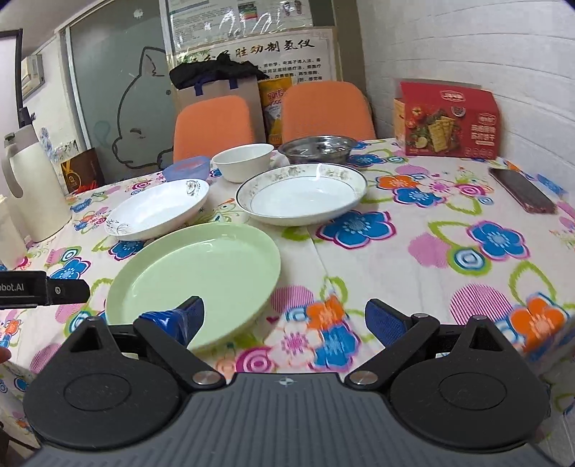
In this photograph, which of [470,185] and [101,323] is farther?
[470,185]

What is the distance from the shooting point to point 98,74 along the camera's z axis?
1196 mm

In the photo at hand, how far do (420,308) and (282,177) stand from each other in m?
0.294

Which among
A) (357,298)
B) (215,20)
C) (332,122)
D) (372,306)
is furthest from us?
(215,20)

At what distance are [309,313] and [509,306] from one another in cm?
17.9

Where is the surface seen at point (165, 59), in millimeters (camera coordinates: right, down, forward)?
(-724, -1033, 1217)

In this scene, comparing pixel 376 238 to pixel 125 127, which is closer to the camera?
pixel 376 238

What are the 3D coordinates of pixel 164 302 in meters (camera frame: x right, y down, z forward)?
(-0.120, 0.066, 0.235)

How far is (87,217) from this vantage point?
1.548 ft

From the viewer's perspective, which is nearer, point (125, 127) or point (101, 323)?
point (101, 323)

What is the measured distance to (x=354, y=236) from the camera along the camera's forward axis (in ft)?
0.941

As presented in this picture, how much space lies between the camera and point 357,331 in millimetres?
185

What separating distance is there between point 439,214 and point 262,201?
0.798ft

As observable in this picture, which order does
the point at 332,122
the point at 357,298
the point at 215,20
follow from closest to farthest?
the point at 357,298 < the point at 332,122 < the point at 215,20

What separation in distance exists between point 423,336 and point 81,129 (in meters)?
2.154

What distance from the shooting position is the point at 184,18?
106.1 centimetres

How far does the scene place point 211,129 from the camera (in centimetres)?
98.6

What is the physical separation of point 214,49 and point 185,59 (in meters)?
0.181

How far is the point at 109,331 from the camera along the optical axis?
0.222ft

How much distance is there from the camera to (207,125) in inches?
38.73

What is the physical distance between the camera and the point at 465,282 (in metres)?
0.202

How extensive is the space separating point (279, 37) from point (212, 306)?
147.1 centimetres

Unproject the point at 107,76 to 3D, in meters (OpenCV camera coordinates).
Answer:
(-1.173, -1.027, 1.216)
